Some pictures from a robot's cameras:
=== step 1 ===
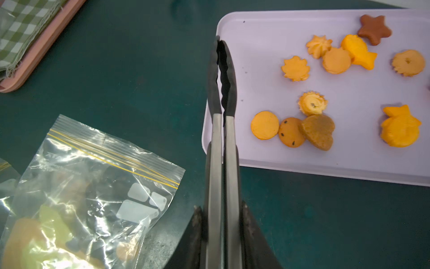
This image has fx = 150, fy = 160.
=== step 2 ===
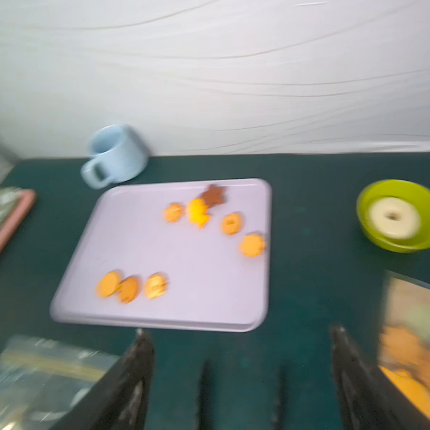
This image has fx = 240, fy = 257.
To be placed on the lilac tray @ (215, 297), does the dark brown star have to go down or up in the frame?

down

